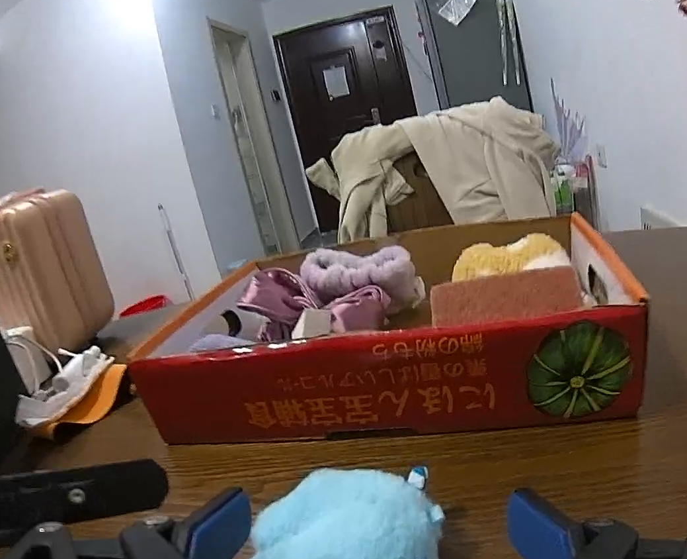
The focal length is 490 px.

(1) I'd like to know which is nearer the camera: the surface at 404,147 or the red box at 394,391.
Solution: the red box at 394,391
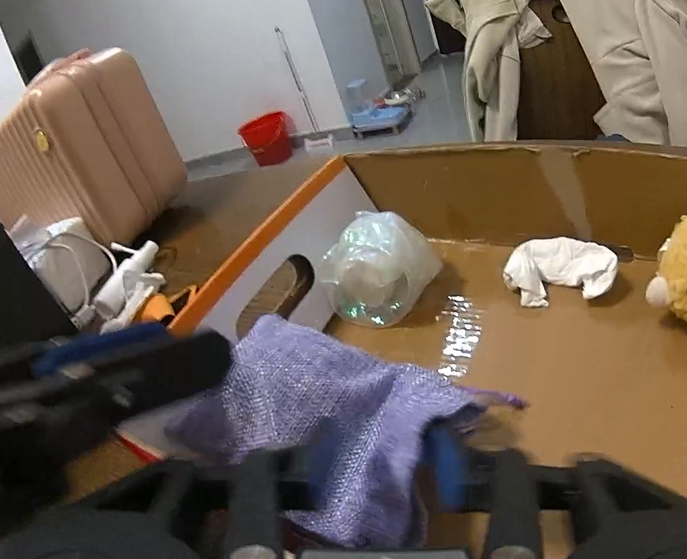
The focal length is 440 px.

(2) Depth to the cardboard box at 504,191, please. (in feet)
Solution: roughly 0.8 feet
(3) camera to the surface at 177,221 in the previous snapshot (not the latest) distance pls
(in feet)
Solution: roughly 9.4 feet
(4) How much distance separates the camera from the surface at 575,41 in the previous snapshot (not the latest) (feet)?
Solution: roughly 5.4 feet
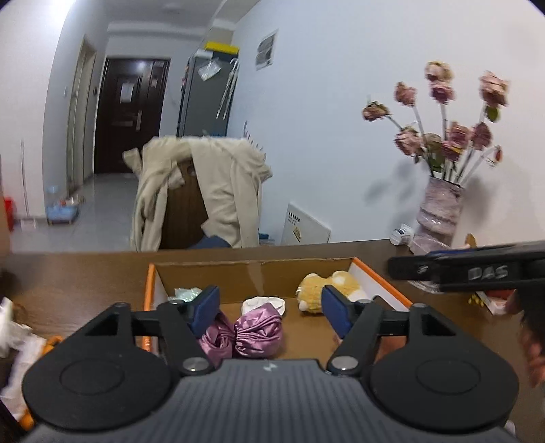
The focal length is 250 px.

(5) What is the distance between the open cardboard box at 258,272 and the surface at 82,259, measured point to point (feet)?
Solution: roughly 1.1 feet
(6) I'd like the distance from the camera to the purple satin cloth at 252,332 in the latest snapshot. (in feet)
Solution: roughly 0.9 feet
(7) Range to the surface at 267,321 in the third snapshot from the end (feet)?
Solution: roughly 1.5 feet
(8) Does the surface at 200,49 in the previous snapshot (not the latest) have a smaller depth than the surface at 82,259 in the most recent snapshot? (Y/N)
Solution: N
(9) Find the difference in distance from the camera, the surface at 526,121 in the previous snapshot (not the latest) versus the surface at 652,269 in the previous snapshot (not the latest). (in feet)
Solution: roughly 2.0 feet
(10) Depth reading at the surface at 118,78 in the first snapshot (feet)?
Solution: roughly 8.6 feet
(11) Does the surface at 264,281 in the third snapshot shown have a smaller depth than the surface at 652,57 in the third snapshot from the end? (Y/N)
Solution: Y
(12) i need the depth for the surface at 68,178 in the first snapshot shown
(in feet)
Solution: roughly 9.4 feet
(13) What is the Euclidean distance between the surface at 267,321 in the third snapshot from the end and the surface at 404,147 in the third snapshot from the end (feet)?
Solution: roughly 2.6 feet
